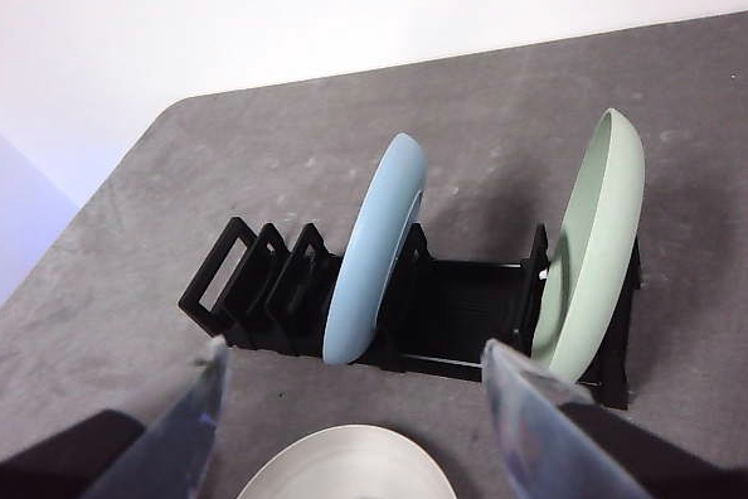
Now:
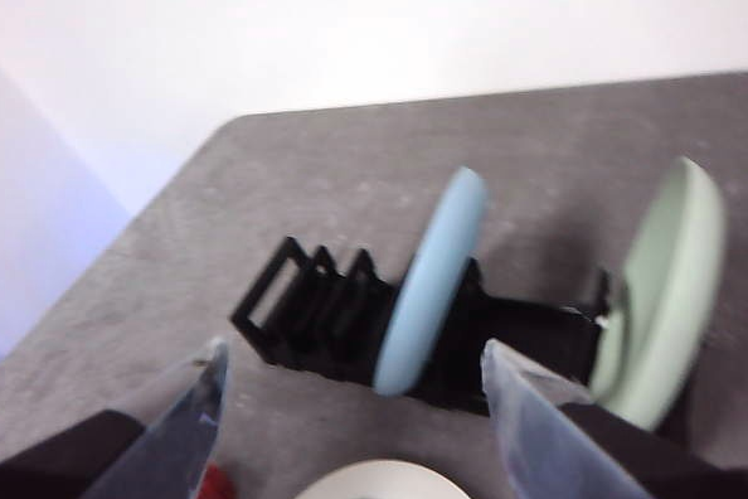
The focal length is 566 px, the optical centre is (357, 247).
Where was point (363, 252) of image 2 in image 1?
[310, 227]
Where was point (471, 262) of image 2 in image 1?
[413, 228]
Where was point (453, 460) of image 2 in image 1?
[409, 422]
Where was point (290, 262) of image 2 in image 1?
[240, 243]
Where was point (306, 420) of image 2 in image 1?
[264, 398]
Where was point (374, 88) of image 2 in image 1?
[316, 62]
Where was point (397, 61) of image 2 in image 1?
[336, 32]
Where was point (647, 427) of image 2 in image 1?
[582, 371]
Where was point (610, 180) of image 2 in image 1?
[549, 138]
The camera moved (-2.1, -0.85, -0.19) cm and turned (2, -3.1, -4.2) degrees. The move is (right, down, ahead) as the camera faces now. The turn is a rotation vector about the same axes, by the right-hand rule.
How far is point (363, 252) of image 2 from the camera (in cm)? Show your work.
Match in image 1: (310, 227)
Lens distortion: small
With the camera's turn undone = (310, 227) rotated by (-2, 3.1, 4.2) degrees = (342, 245)
Shift in x = 342 - 363 = -21 px
Pixels from centre = 342 - 357 = -15 px
Depth = (focal length * move right - pixels from centre * move ahead) / shift = (566 * (-2.1) - (-15) * (-0.19)) / (-21) = (-1188.6 - 2.85) / (-21) = -1191.45 / (-21) = 56.7 cm
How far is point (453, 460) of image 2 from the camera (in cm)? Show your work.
Match in image 1: (409, 422)
Lens distortion: small
With the camera's turn undone = (409, 422) rotated by (-2, 3.1, 4.2) degrees = (427, 450)
Shift in x = 427 - 453 = -26 px
Pixels from centre = 427 - 357 = 70 px
Depth = (focal length * move right - pixels from centre * move ahead) / shift = (566 * (-2.1) - 70 * (-0.19)) / (-26) = (-1188.6 - (-13.3)) / (-26) = -1175.3 / (-26) = 45.2 cm
